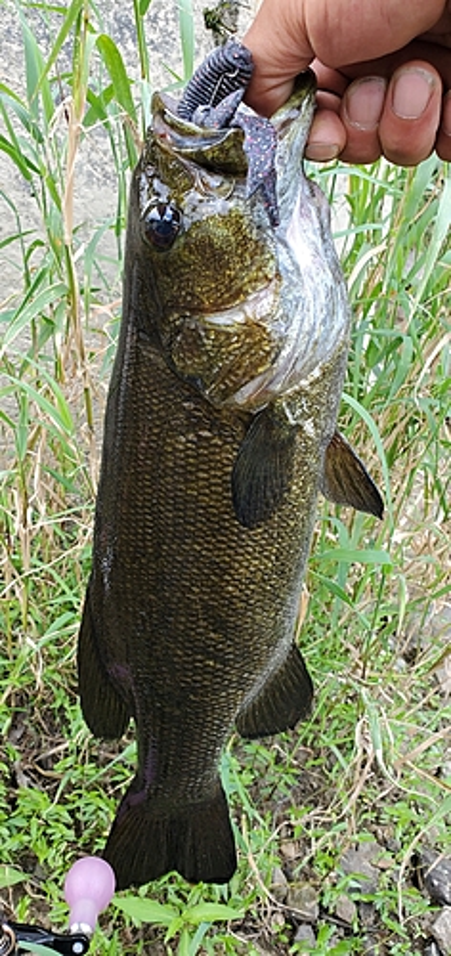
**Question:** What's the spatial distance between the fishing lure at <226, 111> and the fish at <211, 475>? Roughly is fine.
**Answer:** 0.15 metres

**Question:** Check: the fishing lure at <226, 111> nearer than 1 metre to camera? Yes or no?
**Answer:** yes

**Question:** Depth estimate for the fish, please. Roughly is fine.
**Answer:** 0.61 metres

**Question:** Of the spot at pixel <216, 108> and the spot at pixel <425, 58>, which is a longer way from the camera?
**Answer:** the spot at pixel <425, 58>

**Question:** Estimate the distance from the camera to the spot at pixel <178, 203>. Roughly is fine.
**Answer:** 0.58 metres

